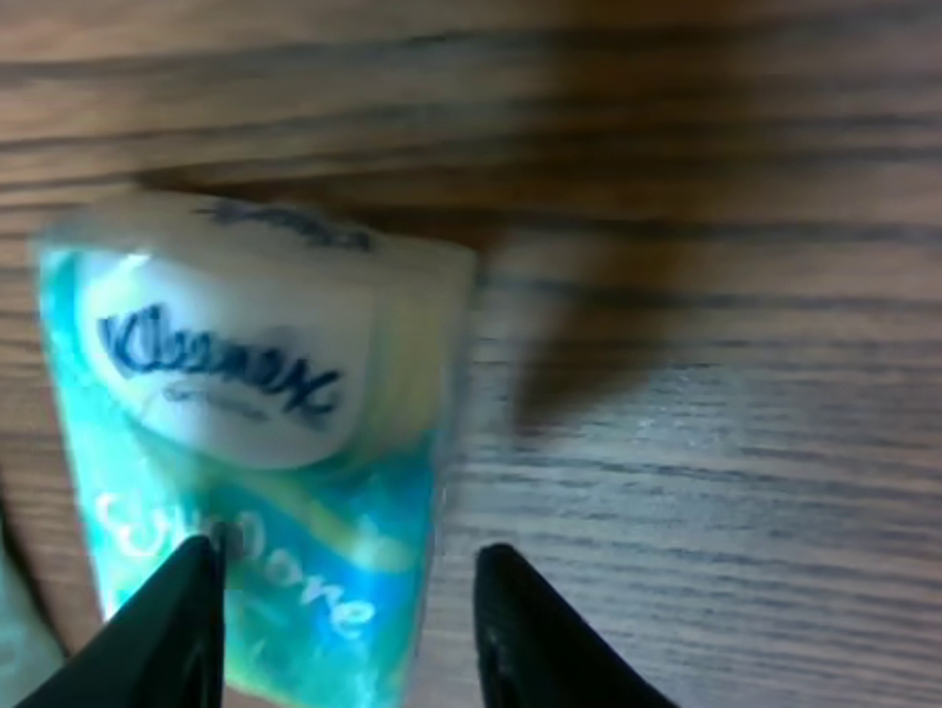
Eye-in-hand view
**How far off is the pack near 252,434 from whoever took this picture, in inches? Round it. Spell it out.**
Three inches

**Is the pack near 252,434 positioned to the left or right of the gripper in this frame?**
Left

